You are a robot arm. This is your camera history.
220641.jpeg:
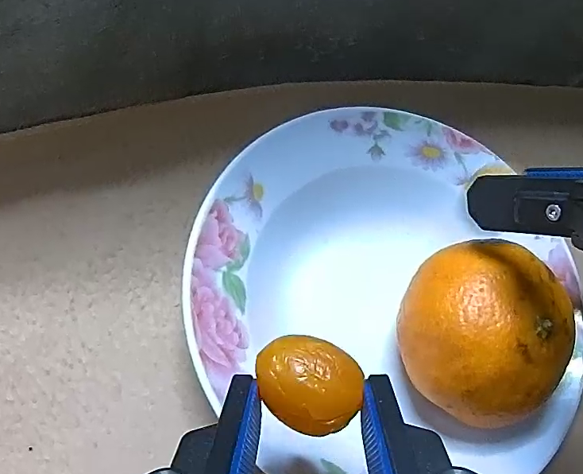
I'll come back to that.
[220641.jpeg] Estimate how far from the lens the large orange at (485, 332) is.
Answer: Its depth is about 14.4 cm.
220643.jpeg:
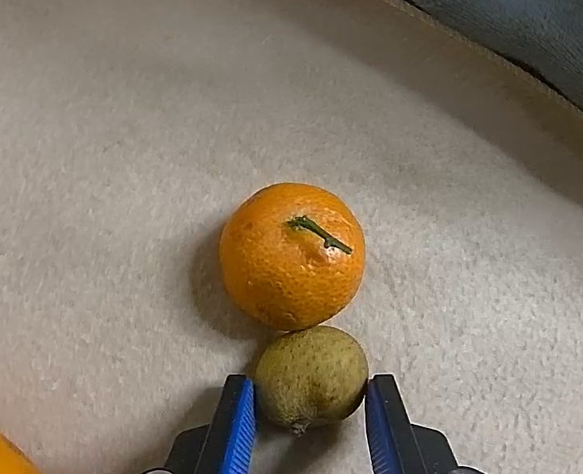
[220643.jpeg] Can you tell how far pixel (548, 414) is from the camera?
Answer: Around 11.2 cm.
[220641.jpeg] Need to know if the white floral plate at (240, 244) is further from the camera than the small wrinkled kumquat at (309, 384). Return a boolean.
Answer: true
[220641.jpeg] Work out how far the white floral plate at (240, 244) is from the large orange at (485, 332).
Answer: Approximately 9.0 cm.
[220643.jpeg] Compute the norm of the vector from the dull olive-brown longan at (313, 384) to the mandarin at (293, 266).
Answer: Approximately 2.7 cm.
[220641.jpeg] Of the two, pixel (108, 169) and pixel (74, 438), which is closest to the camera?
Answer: Pixel (74, 438) is the nearer one.
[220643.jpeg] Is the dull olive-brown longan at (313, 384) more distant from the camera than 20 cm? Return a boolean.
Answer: false
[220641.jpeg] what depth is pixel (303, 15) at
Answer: Pixel (303, 15) sits about 20.4 cm away.
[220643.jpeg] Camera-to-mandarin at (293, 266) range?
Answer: 10.7 cm.
